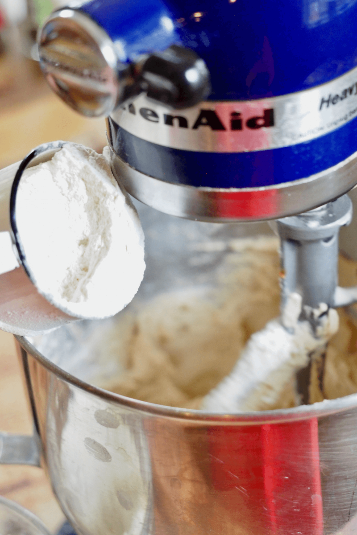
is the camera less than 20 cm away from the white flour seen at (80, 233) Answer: Nope.
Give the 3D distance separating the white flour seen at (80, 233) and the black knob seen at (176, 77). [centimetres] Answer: 12.6
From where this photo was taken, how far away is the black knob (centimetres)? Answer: 38.8
